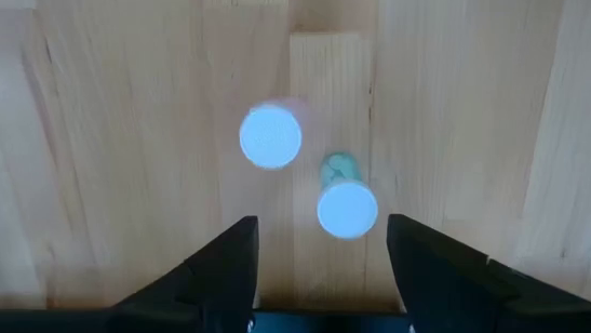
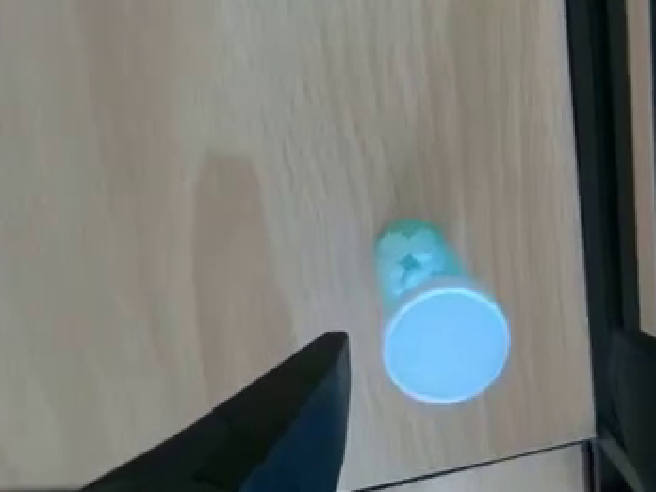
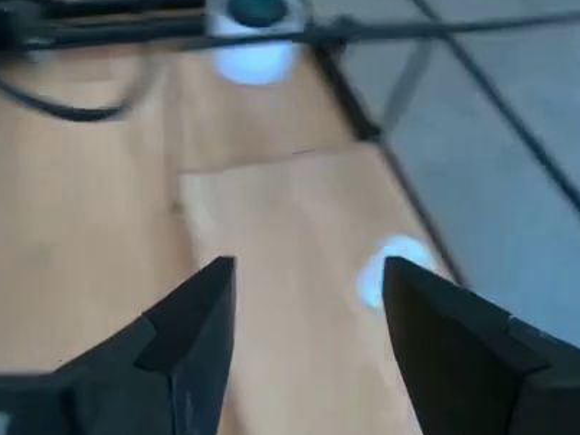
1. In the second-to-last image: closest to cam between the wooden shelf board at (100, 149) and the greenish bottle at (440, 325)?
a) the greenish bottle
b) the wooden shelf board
a)
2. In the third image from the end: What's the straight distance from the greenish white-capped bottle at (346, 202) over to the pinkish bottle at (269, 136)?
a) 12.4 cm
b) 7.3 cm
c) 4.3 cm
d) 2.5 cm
c)
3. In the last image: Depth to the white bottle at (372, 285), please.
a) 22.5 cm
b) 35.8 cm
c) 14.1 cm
b)
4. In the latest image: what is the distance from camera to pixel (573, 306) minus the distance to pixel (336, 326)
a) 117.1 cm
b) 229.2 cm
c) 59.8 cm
a)
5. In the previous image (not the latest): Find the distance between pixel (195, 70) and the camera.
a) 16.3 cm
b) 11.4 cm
a)
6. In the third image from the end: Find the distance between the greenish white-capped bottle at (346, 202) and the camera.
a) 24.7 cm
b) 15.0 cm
b)
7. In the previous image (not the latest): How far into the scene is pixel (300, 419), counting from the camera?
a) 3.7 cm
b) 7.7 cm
b)
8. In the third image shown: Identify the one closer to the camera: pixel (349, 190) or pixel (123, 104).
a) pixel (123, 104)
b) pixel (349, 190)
b)
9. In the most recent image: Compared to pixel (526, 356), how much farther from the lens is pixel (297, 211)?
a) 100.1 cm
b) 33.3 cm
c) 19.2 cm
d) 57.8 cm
b)
